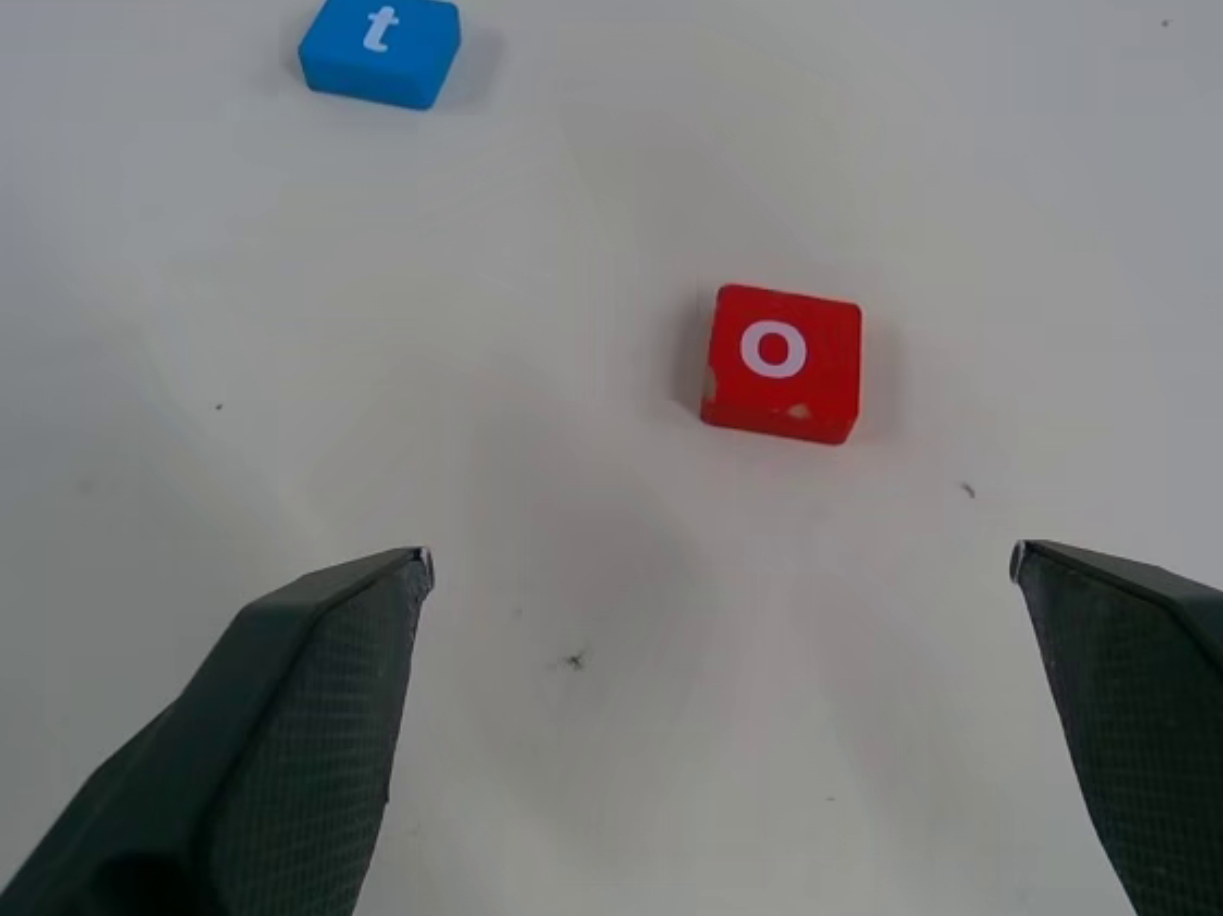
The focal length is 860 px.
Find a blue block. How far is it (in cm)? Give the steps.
Location: (379, 46)
Edge pixels: (307, 31), (452, 60)
Apparent size = sqrt((452 - 307)^2 + (60 - 31)^2) = 148 px
Real size: about 3.4 cm
Depth = focal length * real size / apparent size = 860 * 3.4 / 148 = 19.8 cm
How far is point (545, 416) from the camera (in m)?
0.184
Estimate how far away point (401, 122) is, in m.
0.215
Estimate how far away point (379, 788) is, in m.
0.088
